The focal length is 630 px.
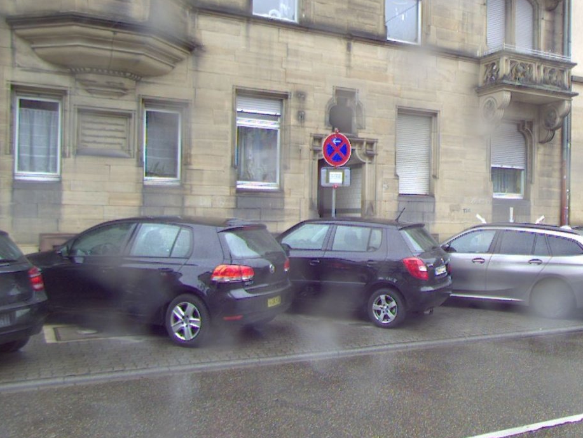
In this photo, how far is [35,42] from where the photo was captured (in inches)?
492

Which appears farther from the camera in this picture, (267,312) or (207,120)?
(207,120)

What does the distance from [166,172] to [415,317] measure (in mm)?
6881

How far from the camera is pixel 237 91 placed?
47.2 ft

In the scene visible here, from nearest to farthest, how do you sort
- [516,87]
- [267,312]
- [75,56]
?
[267,312] → [75,56] → [516,87]

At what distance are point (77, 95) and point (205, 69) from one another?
256 cm

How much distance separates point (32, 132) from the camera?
42.7ft

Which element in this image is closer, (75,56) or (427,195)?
(75,56)

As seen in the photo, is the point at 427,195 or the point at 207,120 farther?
the point at 427,195

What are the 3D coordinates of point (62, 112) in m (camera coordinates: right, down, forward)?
(-4.36, -1.99, 12.93)

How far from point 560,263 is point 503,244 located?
0.96 metres

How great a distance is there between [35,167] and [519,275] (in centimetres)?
932

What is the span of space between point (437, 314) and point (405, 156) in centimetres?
748

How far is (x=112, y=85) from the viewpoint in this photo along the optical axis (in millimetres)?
13072

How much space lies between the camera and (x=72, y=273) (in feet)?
23.6

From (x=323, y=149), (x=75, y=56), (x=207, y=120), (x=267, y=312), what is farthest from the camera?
(x=207, y=120)

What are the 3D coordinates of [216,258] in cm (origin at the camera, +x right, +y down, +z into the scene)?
(-88, 46, 783)

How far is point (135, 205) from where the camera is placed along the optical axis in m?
13.4

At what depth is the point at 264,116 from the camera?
14663 mm

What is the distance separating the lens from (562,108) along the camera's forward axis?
54.9ft

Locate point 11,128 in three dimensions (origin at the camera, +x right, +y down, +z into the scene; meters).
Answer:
(-5.22, -1.65, 12.77)

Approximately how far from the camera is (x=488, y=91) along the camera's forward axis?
16172 mm

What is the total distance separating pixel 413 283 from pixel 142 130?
7.41 meters
